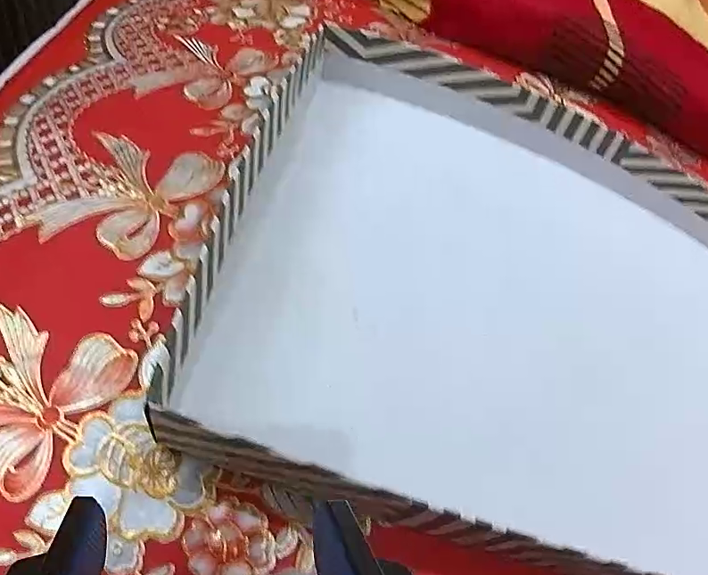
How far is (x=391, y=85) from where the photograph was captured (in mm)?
292

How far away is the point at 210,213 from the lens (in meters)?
0.227

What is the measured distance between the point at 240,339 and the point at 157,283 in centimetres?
4.1

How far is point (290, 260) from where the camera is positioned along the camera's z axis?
21.9cm

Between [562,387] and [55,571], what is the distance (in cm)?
20.0

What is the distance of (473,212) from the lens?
0.260 m

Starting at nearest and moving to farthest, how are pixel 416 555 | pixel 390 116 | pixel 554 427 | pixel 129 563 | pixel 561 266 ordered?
pixel 129 563 < pixel 416 555 < pixel 554 427 < pixel 561 266 < pixel 390 116

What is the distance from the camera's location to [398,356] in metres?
0.206

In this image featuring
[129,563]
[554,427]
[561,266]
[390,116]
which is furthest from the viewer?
[390,116]

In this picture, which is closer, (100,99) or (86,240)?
(86,240)

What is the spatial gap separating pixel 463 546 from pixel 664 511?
107mm

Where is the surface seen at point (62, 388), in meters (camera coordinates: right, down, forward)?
(-0.100, 0.033, 0.169)

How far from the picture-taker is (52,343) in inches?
7.01

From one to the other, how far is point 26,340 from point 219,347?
7.3cm

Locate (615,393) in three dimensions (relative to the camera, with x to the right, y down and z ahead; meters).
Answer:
(0.119, 0.040, 0.224)

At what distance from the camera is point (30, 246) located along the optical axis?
0.200m

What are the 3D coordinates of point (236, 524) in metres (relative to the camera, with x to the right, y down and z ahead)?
(-0.035, 0.074, 0.159)

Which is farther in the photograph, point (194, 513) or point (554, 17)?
point (554, 17)

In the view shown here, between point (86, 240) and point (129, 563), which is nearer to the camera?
point (129, 563)

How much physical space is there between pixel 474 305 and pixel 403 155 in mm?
87

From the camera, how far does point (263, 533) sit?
0.523 ft

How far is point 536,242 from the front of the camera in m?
0.261

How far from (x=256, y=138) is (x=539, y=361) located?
0.143 m
